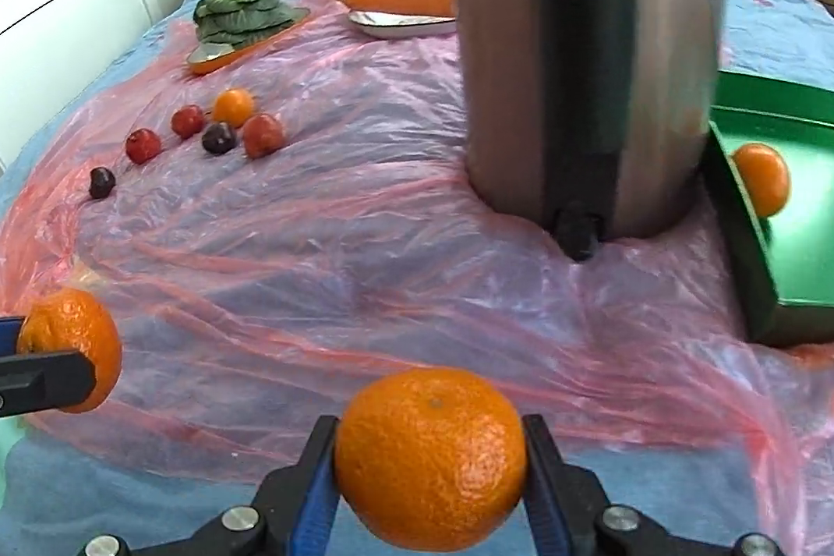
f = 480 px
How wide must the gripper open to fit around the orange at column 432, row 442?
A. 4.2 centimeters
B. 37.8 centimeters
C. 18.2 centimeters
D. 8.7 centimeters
A
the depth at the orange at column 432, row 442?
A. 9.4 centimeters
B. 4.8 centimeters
A
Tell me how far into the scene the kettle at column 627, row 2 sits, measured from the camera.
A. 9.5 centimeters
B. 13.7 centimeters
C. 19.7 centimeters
B
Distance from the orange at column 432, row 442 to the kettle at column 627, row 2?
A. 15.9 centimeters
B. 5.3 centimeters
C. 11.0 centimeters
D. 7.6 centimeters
A
